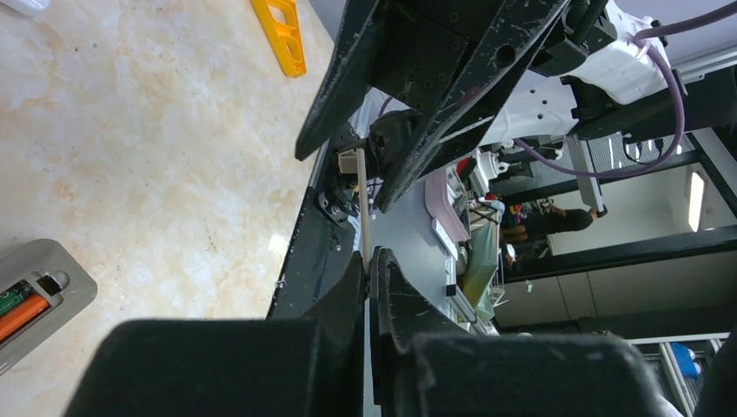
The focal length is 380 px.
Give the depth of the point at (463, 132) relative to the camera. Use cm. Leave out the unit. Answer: 18.5
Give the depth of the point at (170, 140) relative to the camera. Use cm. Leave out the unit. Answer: 33.2
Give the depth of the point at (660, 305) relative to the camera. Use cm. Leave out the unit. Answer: 381.1
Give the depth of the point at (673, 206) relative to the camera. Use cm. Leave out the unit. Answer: 405.4
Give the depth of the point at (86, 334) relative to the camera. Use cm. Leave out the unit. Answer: 24.1
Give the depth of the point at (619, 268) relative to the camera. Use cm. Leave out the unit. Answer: 391.5
